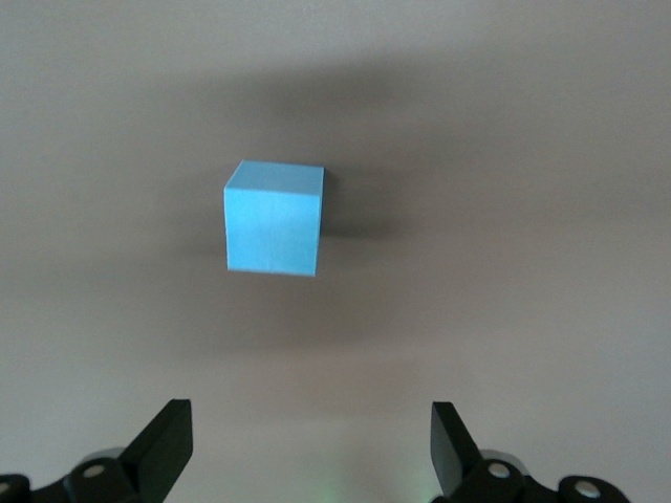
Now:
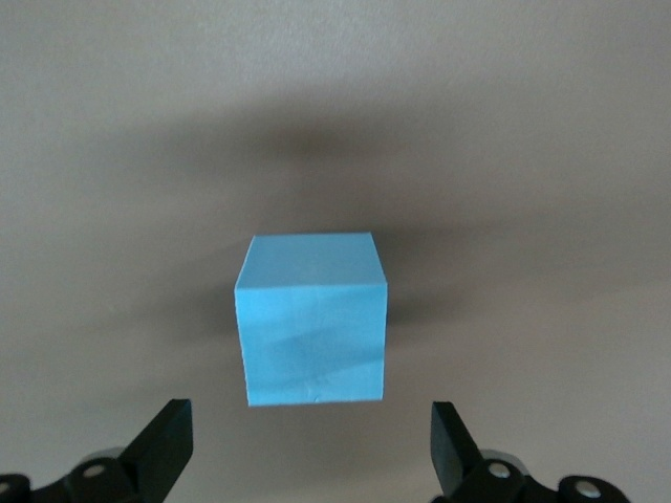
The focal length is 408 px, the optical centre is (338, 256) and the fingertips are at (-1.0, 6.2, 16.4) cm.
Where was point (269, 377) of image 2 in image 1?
[242, 252]
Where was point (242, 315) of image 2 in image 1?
[228, 207]
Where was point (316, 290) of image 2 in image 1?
[274, 195]
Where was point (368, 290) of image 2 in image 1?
[309, 199]
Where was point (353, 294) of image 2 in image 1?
[299, 201]
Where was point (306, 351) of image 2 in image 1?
[267, 236]
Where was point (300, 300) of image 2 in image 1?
[265, 200]
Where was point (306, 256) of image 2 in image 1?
[275, 176]
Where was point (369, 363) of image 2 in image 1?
[306, 248]
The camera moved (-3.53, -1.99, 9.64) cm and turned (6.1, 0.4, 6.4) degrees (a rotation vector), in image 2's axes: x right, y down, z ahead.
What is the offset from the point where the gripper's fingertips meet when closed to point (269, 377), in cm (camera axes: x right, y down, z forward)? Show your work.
Match in image 1: (242, 252)
Lens distortion: small
With the camera's turn undone = (242, 252) rotated by (-6.1, -0.4, -6.4) degrees = (241, 307)
Shift in y = 307 - 377 = -70 px
Pixels from centre = 307 - 256 = 51 px
Depth = (focal length * move down - pixels from centre * move ahead) / shift = (408 * (-1.99) - 51 * 9.64) / (-70) = (-811.92 - 491.64) / (-70) = -1303.56 / (-70) = 18.6 cm
Right of the camera = (x - centre x) * depth / focal length = (269 - 338) * 18.6 / 408 = -3.1 cm
Down from the camera = (y - centre y) * depth / focal length = (377 - 256) * 18.6 / 408 = 5.5 cm
Offset = (right, down, depth) - fingertips = (-3.1, 5.5, 18.6) - (-1.0, 6.2, 16.4) = (-2.1, -0.7, 2.2) cm
If I closed now, would that point be between the fingertips? no
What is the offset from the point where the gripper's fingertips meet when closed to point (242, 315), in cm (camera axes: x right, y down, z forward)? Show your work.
Match in image 1: (228, 207)
Lens distortion: small
With the camera's turn undone = (228, 207) rotated by (-6.1, -0.4, -6.4) degrees = (223, 263)
Shift in y = 263 - 315 = -52 px
Pixels from centre = 263 - 256 = 7 px
Depth = (focal length * move down - pixels from centre * move ahead) / shift = (408 * (-1.99) - 7 * 9.64) / (-52) = (-811.92 - 67.48) / (-52) = -879.4 / (-52) = 16.9 cm
Right of the camera = (x - centre x) * depth / focal length = (242 - 338) * 16.9 / 408 = -4.0 cm
Down from the camera = (y - centre y) * depth / focal length = (315 - 256) * 16.9 / 408 = 2.4 cm
Offset = (right, down, depth) - fingertips = (-4.0, 2.4, 16.9) - (-1.0, 6.2, 16.4) = (-3.0, -3.8, 0.5) cm
If I closed now, would that point be between the fingertips? no
